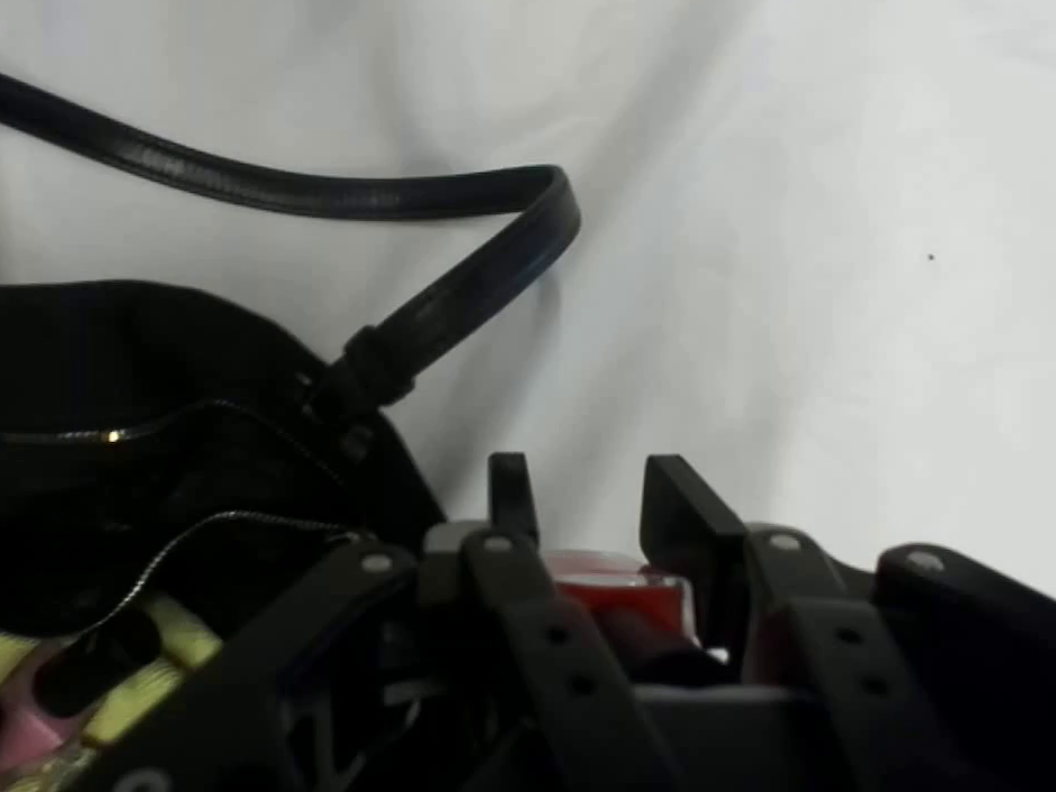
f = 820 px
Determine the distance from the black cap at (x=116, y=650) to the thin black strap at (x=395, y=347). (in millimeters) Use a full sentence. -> The black cap at (x=116, y=650) and the thin black strap at (x=395, y=347) sit about 121 mm from each other.
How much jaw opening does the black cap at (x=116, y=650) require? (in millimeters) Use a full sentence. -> A grasp on the black cap at (x=116, y=650) requires a jaw opening of about 17 mm.
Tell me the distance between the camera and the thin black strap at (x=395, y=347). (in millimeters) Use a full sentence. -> In this image, the depth of the thin black strap at (x=395, y=347) is roughly 194 mm.
